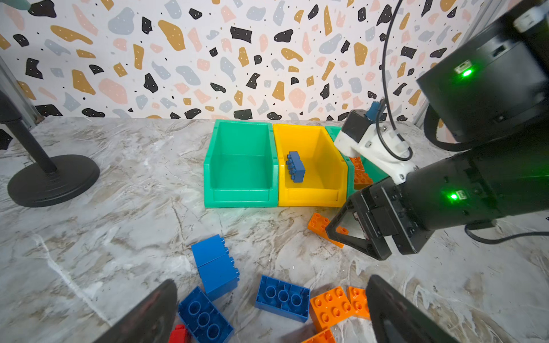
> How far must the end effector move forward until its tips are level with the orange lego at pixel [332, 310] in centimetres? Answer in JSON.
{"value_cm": 7.4}
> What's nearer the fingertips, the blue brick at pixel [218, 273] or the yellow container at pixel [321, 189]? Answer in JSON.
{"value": "blue brick"}
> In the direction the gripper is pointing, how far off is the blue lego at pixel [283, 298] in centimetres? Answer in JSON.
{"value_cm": 8.6}
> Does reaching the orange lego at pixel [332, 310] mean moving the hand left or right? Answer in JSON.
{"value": "right"}
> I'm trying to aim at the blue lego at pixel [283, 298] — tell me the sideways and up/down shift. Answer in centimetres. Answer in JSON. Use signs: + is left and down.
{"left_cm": -1.5, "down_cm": 14.2}
